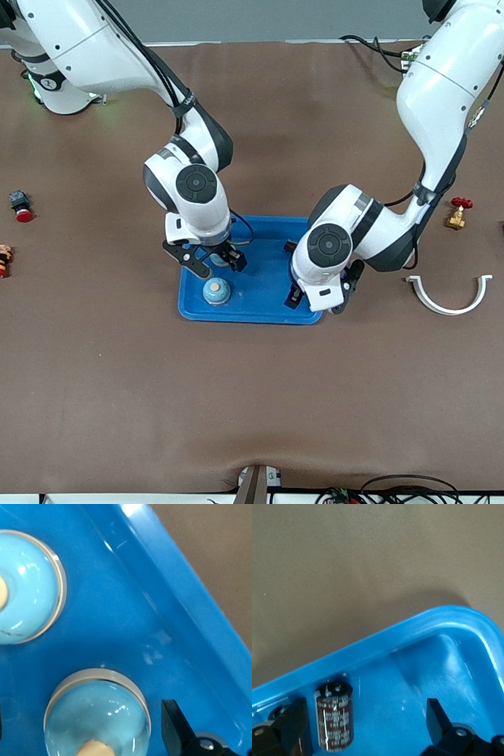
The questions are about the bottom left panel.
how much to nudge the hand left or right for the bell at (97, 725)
right: 0.010 m

